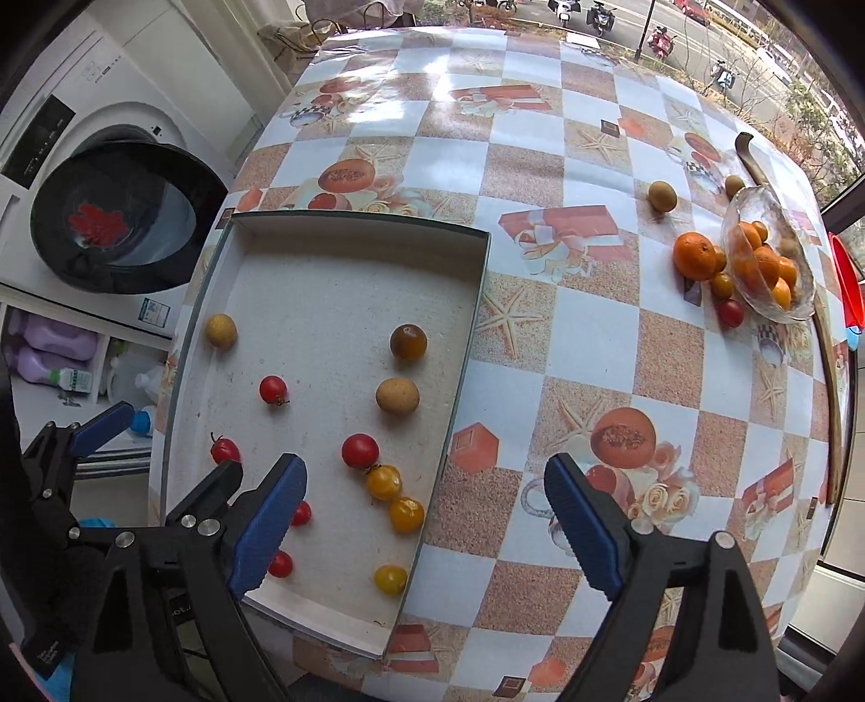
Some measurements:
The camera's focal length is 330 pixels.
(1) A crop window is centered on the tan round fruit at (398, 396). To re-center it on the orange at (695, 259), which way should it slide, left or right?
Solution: right
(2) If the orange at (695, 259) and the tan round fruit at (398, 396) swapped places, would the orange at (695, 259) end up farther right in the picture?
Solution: no
